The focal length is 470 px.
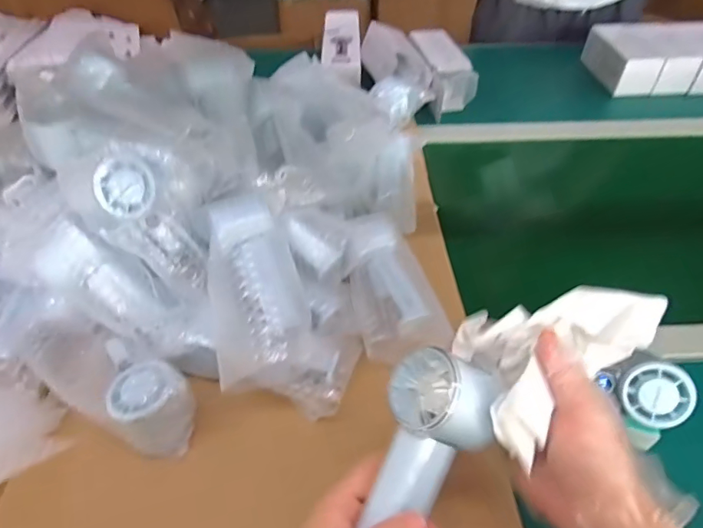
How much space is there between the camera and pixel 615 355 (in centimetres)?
29.1

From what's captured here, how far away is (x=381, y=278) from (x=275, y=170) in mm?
165

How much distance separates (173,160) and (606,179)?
44.32 inches

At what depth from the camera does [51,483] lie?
1.368ft

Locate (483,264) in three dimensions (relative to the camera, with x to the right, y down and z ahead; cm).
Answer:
(38.2, 0.1, 136.3)

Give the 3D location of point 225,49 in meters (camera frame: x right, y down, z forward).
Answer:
(-0.152, -0.259, 0.570)

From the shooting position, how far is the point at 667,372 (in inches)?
15.86

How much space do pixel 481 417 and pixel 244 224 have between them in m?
0.29

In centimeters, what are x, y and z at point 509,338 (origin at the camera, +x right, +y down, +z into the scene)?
(10.8, 5.1, 32.2)

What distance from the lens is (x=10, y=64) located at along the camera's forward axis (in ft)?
2.48

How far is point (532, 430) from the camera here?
0.29 m

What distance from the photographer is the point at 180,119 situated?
0.49 metres

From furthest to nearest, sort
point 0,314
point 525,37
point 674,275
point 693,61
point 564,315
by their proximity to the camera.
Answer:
point 674,275 > point 525,37 > point 693,61 > point 0,314 > point 564,315

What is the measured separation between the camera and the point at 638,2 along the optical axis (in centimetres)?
102.6

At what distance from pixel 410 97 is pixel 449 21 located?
1194mm

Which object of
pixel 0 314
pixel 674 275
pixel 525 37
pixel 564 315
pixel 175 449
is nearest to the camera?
pixel 564 315

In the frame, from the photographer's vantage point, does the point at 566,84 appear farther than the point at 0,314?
Yes

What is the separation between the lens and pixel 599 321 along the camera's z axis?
30.4 centimetres

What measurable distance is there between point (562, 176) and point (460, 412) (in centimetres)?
110.5

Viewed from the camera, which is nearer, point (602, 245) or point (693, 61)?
point (693, 61)

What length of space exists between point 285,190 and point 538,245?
39.40 inches

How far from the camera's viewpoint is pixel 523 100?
1.16m

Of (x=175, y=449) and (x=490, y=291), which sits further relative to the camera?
(x=490, y=291)
